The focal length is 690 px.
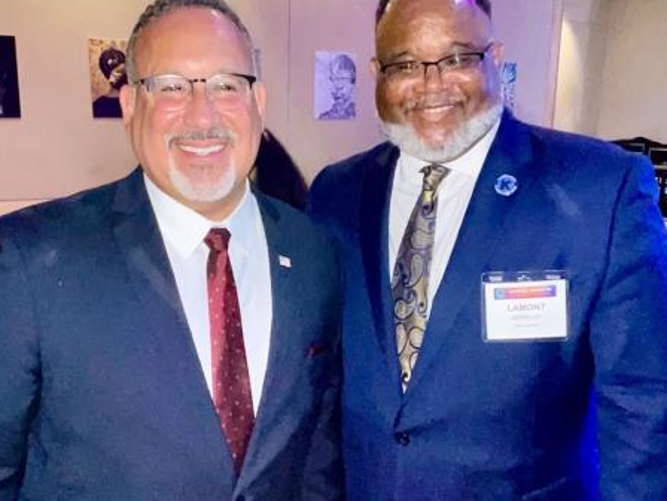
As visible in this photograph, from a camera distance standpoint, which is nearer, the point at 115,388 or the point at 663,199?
the point at 115,388

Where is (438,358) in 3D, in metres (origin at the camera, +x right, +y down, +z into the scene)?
(0.21, 0.22, 1.42)

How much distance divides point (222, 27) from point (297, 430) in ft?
2.59

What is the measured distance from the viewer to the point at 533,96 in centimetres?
563

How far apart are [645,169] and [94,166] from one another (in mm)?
3012

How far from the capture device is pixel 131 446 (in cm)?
118

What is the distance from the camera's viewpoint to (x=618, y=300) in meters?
1.39

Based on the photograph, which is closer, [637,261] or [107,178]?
[637,261]

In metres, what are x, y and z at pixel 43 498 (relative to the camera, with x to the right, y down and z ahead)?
(-0.52, 0.45, 1.21)

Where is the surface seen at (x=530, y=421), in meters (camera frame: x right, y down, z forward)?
(0.41, 0.35, 1.45)

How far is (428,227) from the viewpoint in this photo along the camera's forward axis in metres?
1.52

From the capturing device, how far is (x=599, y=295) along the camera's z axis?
4.67 ft

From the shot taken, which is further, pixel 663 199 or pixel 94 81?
pixel 663 199

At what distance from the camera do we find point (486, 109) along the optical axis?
156 cm

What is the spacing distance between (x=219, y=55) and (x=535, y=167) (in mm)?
709

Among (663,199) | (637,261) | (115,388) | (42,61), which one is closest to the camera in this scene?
(115,388)

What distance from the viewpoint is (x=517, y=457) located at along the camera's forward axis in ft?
4.77

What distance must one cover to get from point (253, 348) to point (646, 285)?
78 cm

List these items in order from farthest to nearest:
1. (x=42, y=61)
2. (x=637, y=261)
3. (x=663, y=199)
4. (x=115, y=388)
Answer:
(x=663, y=199)
(x=42, y=61)
(x=637, y=261)
(x=115, y=388)

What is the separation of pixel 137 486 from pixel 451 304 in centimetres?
70

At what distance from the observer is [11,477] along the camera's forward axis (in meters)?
1.20

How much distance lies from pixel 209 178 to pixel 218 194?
4 cm

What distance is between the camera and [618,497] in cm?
141
